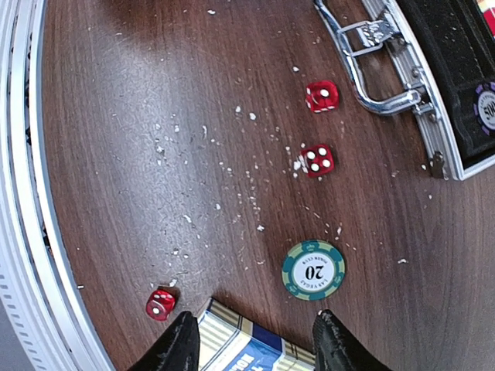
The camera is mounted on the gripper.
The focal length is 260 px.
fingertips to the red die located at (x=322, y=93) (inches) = 5
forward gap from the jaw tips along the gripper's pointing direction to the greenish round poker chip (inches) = 2
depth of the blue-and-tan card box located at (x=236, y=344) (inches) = 6
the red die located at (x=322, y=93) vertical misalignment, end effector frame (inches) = 3 up
